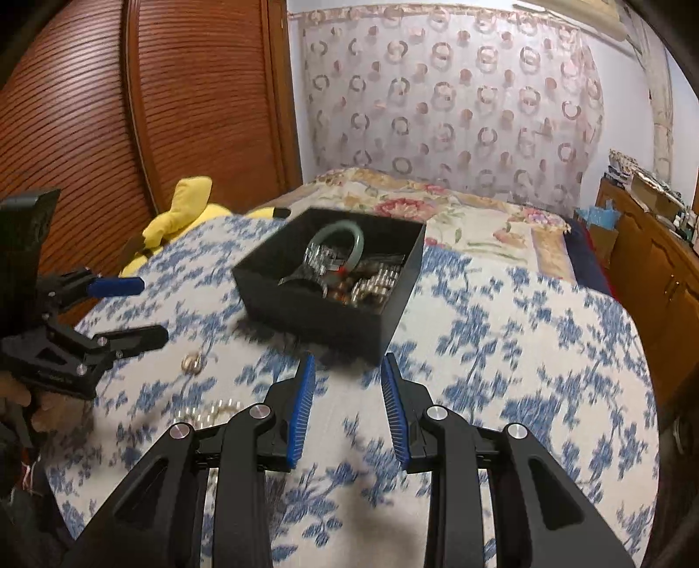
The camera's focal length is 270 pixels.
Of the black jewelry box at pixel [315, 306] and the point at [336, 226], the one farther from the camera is the point at [336, 226].
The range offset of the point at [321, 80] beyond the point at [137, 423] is 152 cm.
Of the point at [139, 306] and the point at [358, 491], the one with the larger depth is the point at [139, 306].
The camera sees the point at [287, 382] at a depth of 10 cm.
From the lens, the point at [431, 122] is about 160 cm away.
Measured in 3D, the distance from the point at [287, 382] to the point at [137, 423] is 18 cm.
